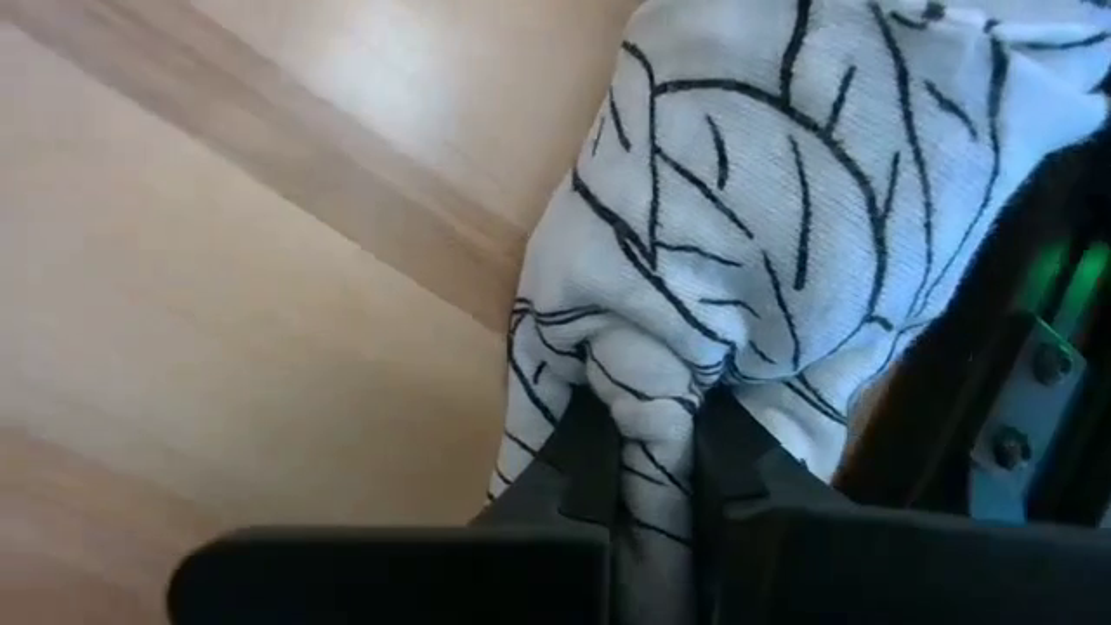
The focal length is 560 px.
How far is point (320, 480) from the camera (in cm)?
9.9
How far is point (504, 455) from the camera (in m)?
0.094
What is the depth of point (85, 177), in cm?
8.6
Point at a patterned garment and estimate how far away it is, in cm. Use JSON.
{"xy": [764, 226], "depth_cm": 7.8}
